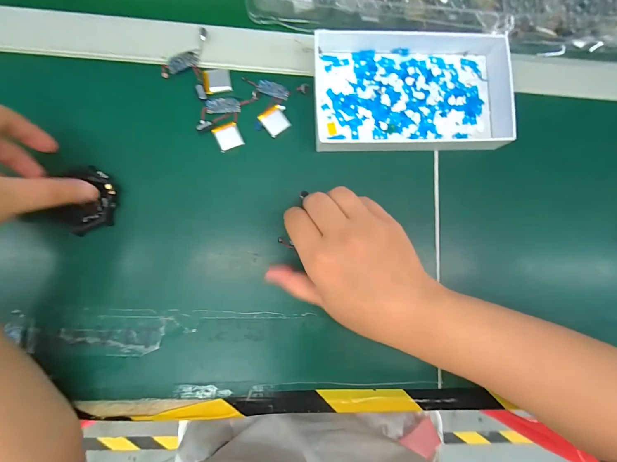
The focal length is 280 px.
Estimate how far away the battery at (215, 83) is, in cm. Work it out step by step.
Opposite edges: (202, 82), (231, 82)
Real size ≈ 2.6 cm
Size in pixels = 231 - 202 = 29 px
Distance from the camera = focal length · real size / size in pixels = 280 · 2.6 / 29 = 25.1 cm
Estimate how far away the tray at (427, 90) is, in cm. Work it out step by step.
Opposite edges: (315, 90), (513, 90)
Real size ≈ 18.3 cm
Size in pixels = 513 - 315 = 198 px
Distance from the camera = focal length · real size / size in pixels = 280 · 18.3 / 198 = 25.9 cm
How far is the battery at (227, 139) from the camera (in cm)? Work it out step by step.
Opposite edges: (222, 125), (233, 148)
Real size ≈ 2.3 cm
Size in pixels = √((233 - 222)² + (148 - 125)²) = 25 px
Distance from the camera = focal length · real size / size in pixels = 280 · 2.3 / 25 = 25.8 cm
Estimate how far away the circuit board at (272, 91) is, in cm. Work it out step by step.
Opposite edges: (257, 84), (289, 95)
Real size ≈ 3.2 cm
Size in pixels = √((289 - 257)² + (95 - 84)²) = 34 px
Distance from the camera = focal length · real size / size in pixels = 280 · 3.2 / 34 = 26.4 cm
